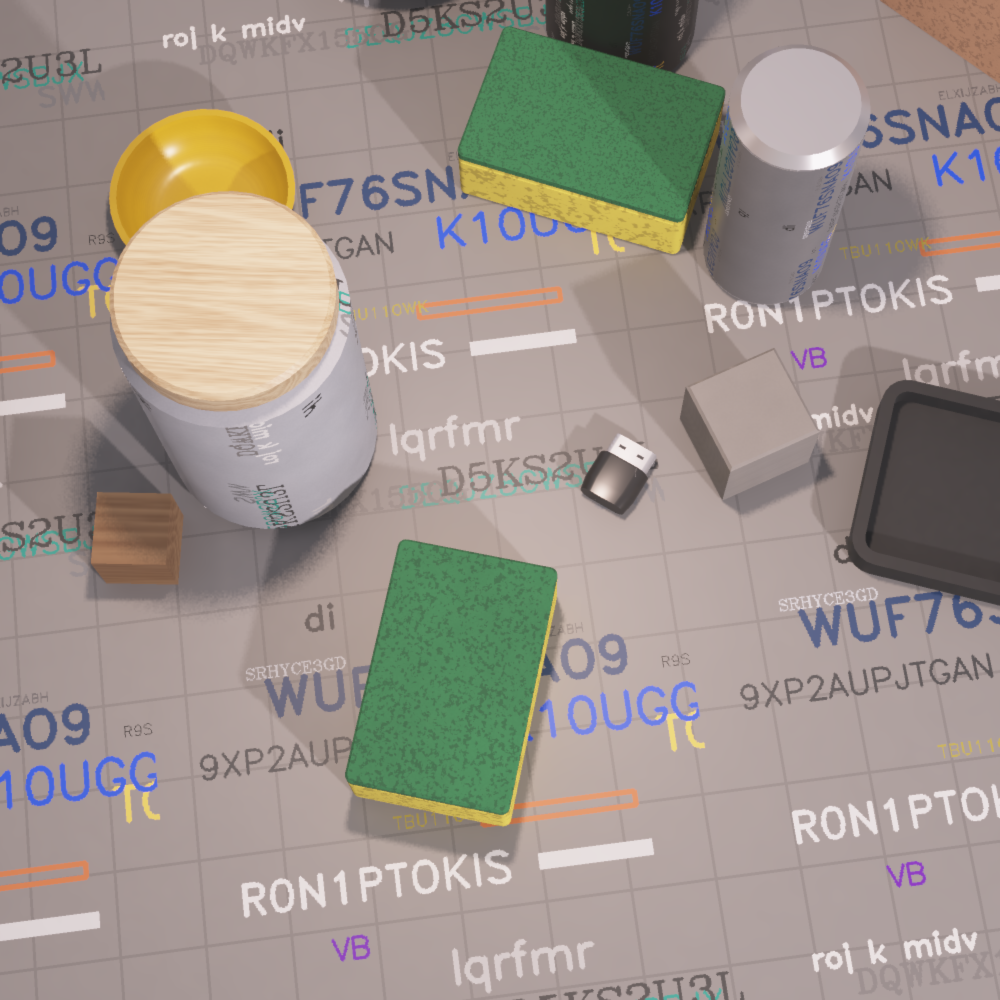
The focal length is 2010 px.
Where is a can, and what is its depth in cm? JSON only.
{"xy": [783, 171], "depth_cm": 74.9}
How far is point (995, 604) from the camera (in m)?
0.83
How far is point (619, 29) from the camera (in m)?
0.85
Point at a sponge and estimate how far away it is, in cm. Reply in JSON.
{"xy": [453, 682], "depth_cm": 78.6}
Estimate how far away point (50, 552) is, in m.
0.84
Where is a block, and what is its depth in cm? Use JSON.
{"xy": [748, 423], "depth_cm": 81.1}
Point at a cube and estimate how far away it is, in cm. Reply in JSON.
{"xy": [137, 538], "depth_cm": 81.2}
